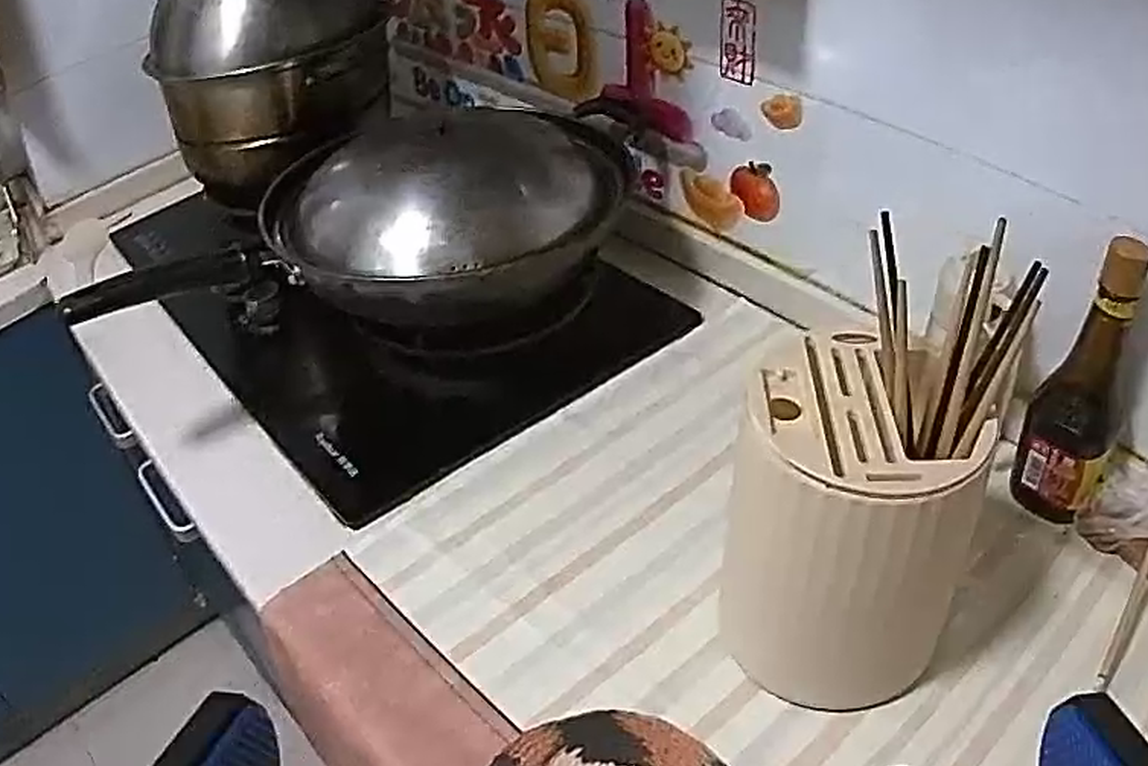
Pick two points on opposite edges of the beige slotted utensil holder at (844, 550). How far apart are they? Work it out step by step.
Physical size ~ 13.9 cm
Edge pixels: (730, 497), (969, 547)
Size in the image = sqrt((969 - 730)**2 + (547 - 497)**2) = 244 px
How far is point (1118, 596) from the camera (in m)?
0.648
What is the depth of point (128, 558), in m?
1.360
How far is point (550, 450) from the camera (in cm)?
77.9
